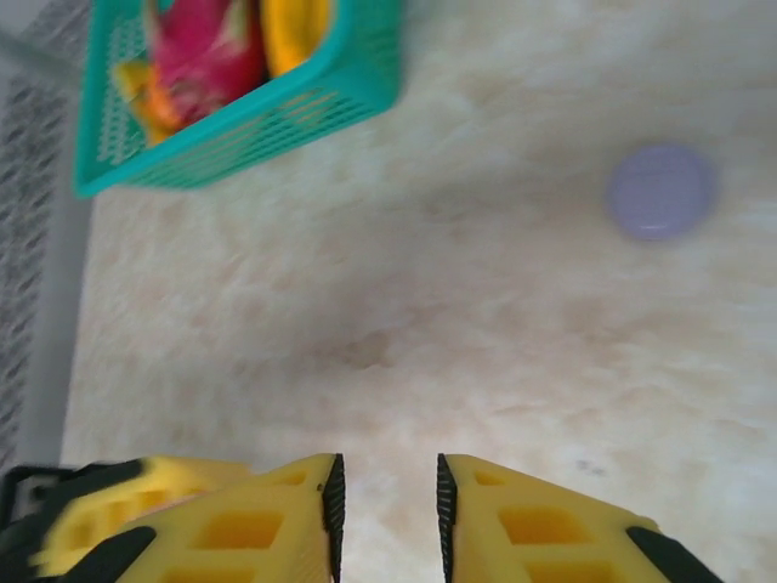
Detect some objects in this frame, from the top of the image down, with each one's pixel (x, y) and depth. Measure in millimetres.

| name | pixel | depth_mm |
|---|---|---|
| pink dragon fruit | [205, 55] | 390 |
| teal plastic basket | [353, 77] | 308 |
| purple round lid | [658, 192] | 232 |

